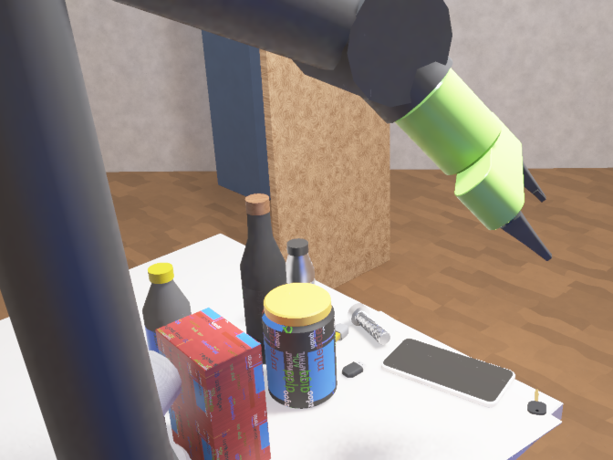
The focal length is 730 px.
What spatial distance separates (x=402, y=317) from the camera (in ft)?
7.908

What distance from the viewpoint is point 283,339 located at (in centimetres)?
85.1

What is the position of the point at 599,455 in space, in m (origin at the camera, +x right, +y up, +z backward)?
(0.727, -0.560, -1.791)

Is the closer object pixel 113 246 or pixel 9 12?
pixel 9 12

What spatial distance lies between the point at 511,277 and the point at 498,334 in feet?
1.267

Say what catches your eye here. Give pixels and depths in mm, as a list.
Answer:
- phone [449, 371]: 934 mm
- jar [300, 345]: 850 mm
- bottle [259, 266]: 923 mm
- plug [353, 369]: 948 mm

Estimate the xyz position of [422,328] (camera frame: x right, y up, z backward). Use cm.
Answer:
(37.6, -31.7, -234.5)

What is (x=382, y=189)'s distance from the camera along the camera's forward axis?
2.620 meters

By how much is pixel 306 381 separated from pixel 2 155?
1.813ft

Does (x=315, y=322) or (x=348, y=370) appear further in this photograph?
(x=348, y=370)

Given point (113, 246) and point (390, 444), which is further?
point (390, 444)

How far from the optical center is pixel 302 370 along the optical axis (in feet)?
2.836

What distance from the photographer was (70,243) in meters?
0.426

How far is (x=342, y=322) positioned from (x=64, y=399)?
63.7 cm

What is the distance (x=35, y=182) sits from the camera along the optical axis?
0.404 metres

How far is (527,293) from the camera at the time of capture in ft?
8.224

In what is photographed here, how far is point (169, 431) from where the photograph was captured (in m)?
0.875

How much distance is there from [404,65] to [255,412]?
0.403 m
